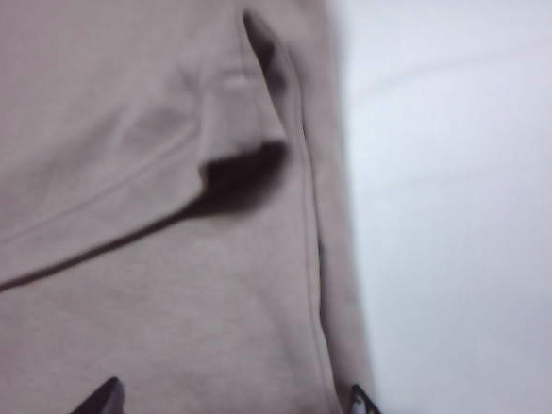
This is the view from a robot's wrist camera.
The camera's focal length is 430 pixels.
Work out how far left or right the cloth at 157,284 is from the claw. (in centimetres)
left: 3.6

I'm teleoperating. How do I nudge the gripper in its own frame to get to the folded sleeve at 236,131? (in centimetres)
left: 0.4; up: 3.8; forward: 6.5

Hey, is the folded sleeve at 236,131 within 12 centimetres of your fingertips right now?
Yes.

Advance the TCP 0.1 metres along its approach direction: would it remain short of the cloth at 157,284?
No.

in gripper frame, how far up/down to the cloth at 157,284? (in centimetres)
down: 2.0

